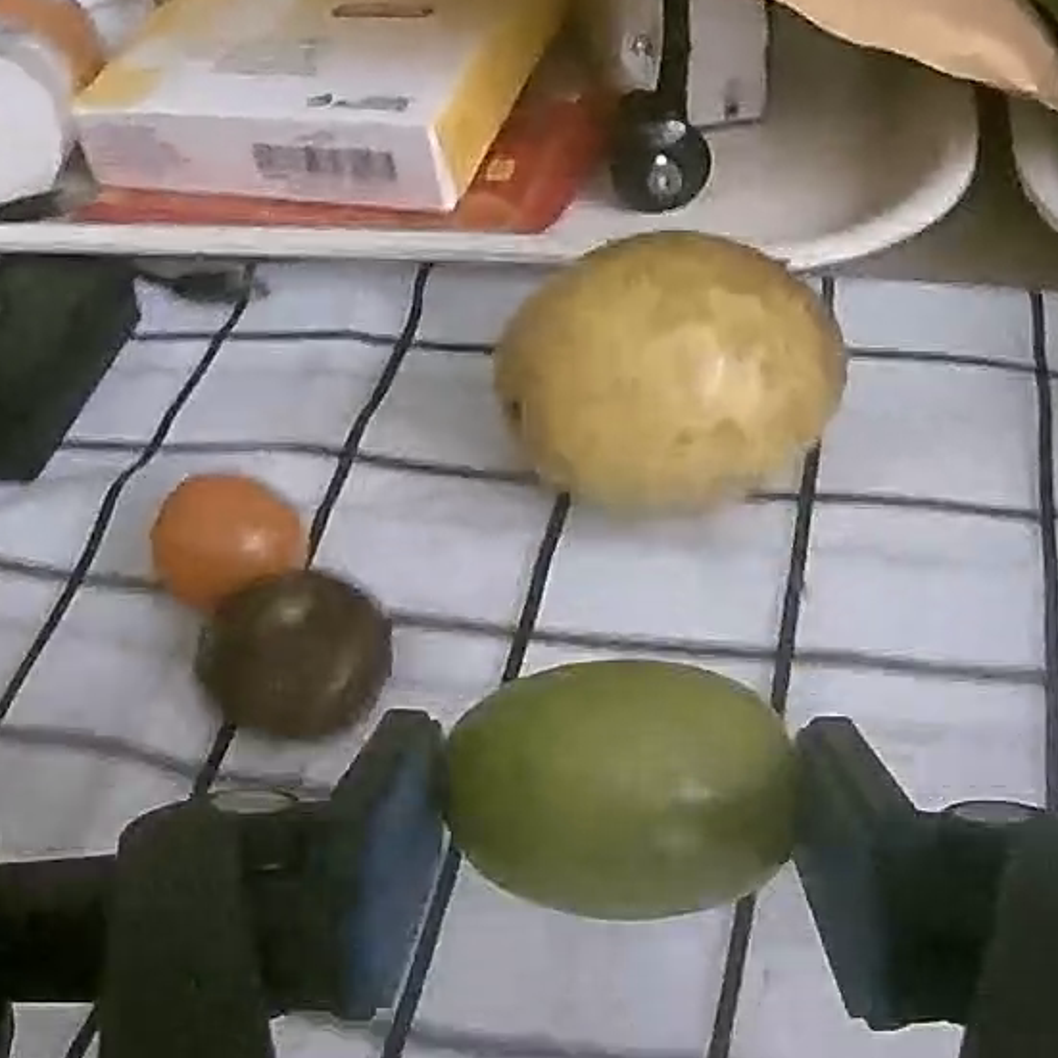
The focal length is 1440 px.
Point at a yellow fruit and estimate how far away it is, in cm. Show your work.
Pixel: (674, 369)
Edge pixels: (516, 438), (823, 307)
Size in the image = sqrt((823 - 516)**2 + (438 - 307)**2) = 334 px
Real size ~ 6.0 cm
Depth = focal length * real size / size in the image = 1440 * 6.0 / 334 = 25.9 cm
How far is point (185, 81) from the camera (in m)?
0.360
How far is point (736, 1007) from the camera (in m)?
0.194
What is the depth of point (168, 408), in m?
0.310
